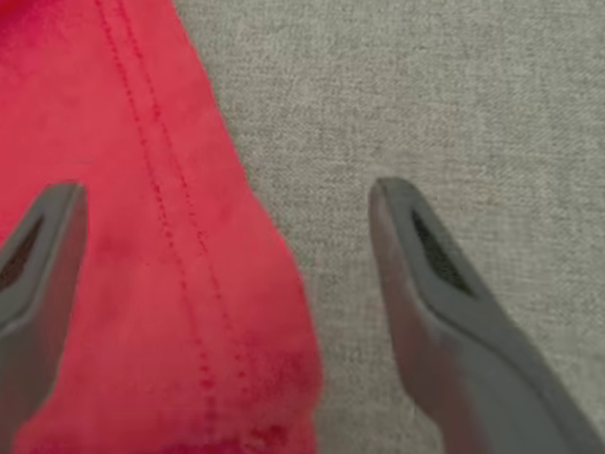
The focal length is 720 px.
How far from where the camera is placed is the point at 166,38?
0.165 m

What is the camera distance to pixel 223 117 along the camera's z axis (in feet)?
0.515

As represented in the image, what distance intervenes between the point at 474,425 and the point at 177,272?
0.070 m

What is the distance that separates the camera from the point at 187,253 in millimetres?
134

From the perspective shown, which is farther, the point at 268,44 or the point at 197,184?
the point at 268,44

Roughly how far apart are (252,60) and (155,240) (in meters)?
0.054

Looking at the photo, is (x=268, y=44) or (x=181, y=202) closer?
(x=181, y=202)

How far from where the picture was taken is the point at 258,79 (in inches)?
6.41

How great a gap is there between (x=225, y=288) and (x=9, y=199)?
5.1cm

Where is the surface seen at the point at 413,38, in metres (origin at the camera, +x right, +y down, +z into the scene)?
(0.026, -0.044, 0.168)

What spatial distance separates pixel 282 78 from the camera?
0.162m

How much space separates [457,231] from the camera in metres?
0.140

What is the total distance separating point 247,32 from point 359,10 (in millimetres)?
28

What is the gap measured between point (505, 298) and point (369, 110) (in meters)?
0.050

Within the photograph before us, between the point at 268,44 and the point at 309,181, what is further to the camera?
the point at 268,44

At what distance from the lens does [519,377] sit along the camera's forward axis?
79 mm

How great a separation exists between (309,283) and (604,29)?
0.095 metres

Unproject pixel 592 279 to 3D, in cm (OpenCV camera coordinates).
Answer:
(5.2, 0.9, 13.4)

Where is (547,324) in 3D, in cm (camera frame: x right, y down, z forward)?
(4.3, 1.7, 12.9)

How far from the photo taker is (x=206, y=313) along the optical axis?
0.126 m

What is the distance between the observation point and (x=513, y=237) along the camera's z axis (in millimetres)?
139
